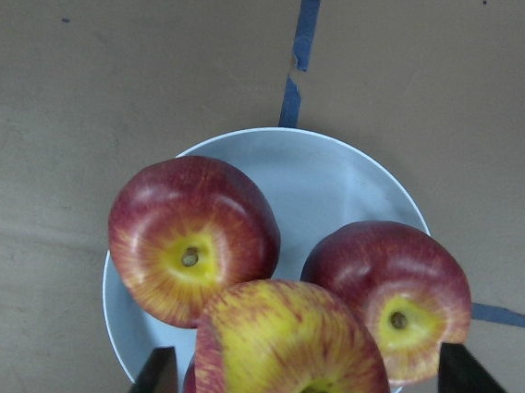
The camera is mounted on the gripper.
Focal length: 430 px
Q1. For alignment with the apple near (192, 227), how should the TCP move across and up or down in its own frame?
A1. Left by 0.045 metres, up by 0.046 metres.

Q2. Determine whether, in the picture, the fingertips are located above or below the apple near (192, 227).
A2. Below.

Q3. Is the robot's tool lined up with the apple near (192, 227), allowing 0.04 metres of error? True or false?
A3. False.

